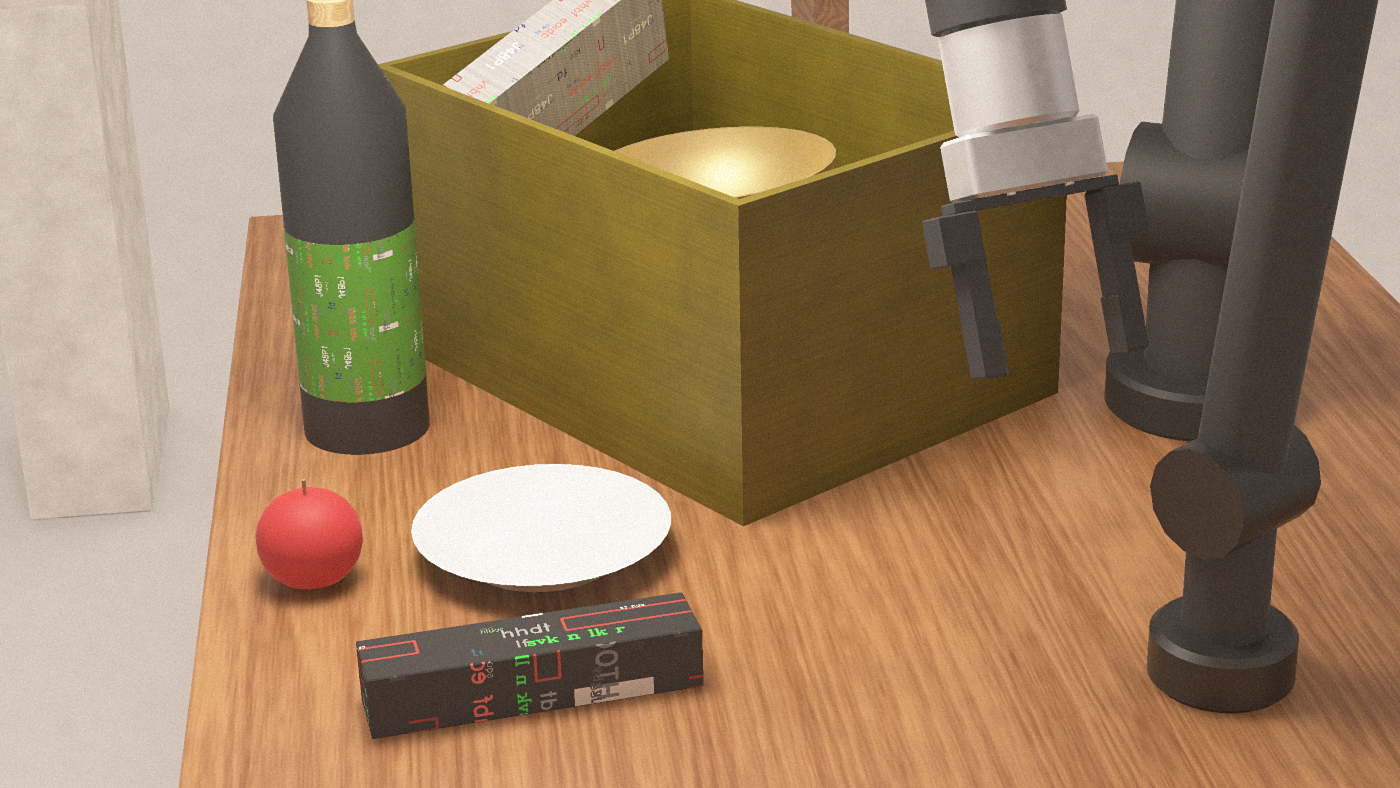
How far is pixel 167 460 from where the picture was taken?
341.2 cm

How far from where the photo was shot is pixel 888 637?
1.43 metres

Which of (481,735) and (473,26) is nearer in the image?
(481,735)

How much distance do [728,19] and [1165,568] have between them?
0.62 metres

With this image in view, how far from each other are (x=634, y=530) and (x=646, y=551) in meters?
0.05

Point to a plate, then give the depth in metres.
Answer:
(541, 526), 1.560 metres

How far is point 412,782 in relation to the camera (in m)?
1.30

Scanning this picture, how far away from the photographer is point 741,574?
4.939 feet

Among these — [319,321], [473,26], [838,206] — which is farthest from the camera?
[473,26]

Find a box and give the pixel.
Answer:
(569,61)

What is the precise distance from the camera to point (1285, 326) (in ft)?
4.12

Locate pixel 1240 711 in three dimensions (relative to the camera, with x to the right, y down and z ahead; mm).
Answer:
(300, 176, 1346)

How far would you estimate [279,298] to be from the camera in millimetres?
1930

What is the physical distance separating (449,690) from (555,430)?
383mm

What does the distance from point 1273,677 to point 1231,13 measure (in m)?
0.47

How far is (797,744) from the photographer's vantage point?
4.365ft

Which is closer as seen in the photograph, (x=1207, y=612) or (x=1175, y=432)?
(x=1207, y=612)

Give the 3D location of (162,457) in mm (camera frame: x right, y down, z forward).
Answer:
(-759, 90, 3421)

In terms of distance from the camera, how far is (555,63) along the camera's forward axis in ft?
5.64
